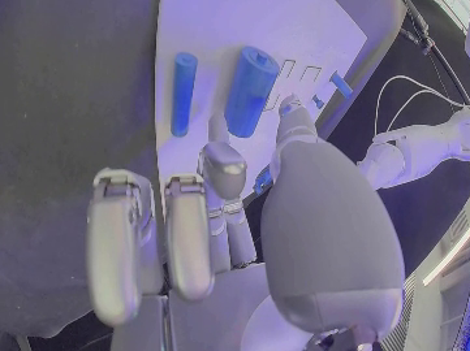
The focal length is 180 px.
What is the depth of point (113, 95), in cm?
8.3
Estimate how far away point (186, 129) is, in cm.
12.4
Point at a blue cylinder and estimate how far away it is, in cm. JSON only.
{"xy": [255, 76], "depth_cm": 12.1}
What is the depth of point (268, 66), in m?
0.124
